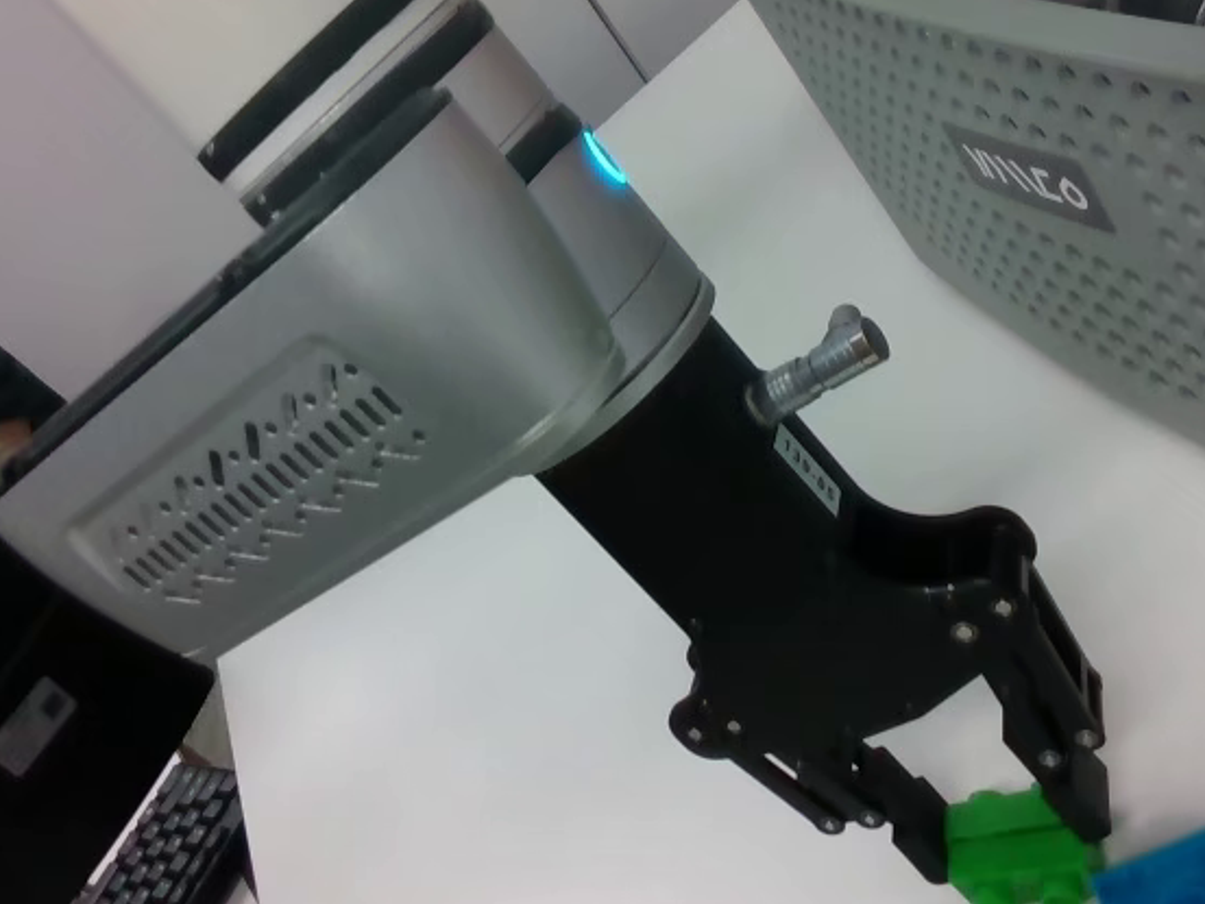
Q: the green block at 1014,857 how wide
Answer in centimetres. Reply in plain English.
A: In reality, the green block at 1014,857 is 3.0 centimetres wide.
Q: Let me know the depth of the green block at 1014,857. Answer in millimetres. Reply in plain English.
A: The depth of the green block at 1014,857 is 297 millimetres.
